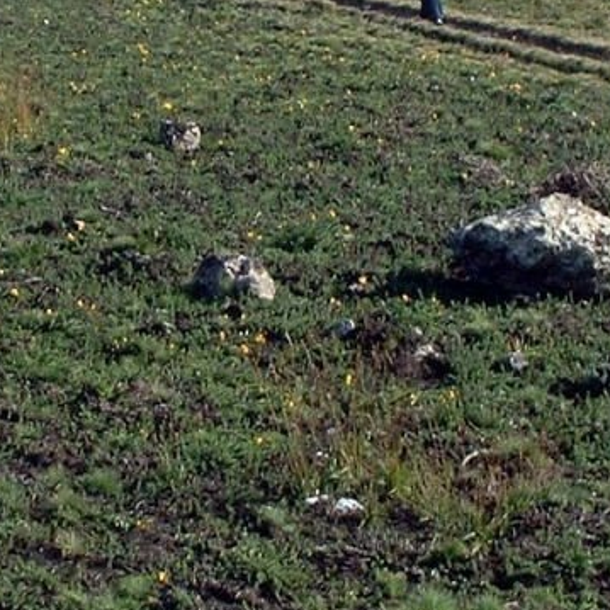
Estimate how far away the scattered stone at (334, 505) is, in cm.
782.8
